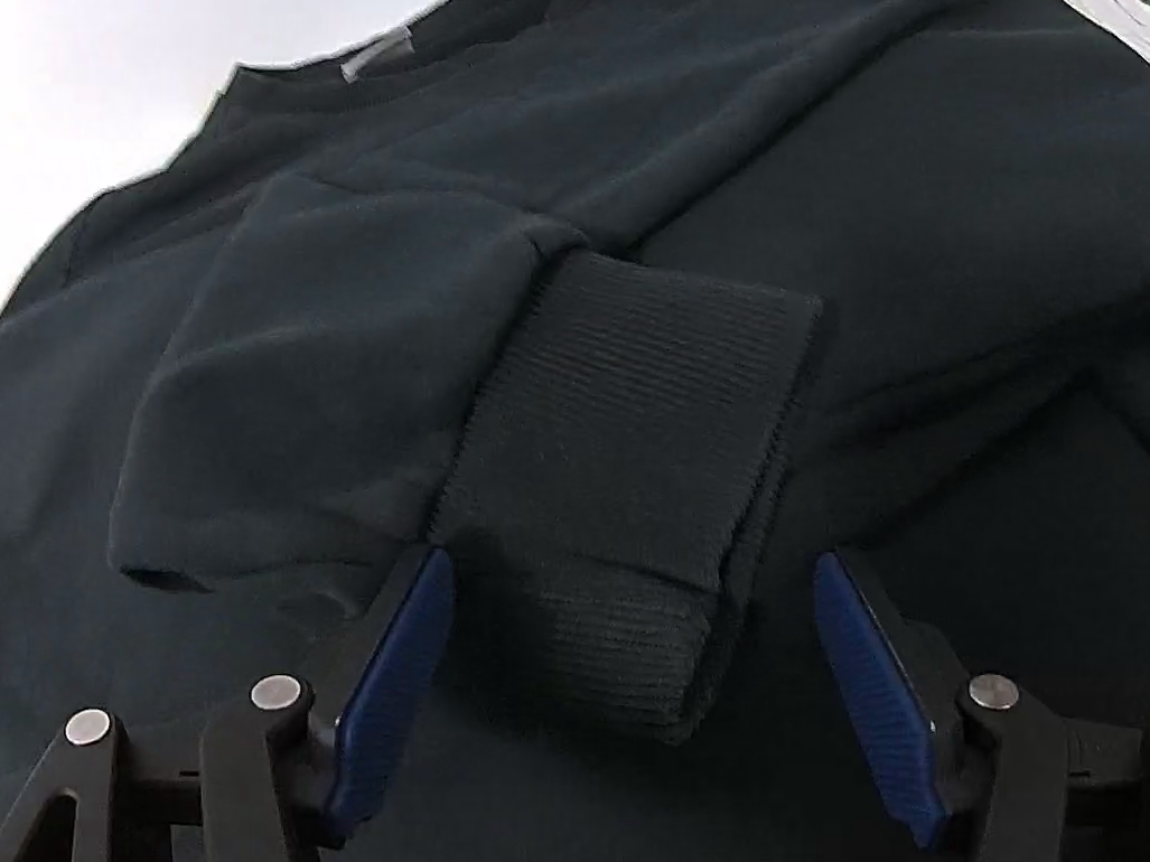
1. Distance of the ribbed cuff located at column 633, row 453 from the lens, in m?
0.123 m
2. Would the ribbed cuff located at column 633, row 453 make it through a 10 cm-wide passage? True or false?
True
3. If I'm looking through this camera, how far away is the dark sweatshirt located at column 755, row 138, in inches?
6.8 in
